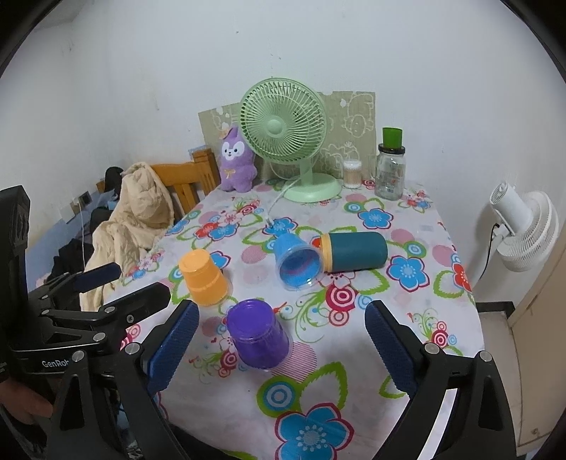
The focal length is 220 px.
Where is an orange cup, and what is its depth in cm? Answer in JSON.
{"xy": [207, 285], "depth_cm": 31.2}
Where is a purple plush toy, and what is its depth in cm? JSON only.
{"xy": [238, 171], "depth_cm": 64.6}
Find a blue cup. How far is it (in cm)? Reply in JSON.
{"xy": [297, 259], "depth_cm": 36.4}
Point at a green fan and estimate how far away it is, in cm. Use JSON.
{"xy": [282, 114], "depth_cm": 40.5}
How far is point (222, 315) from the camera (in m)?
0.32
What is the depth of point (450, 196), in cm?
56.5
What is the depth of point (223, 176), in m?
0.68
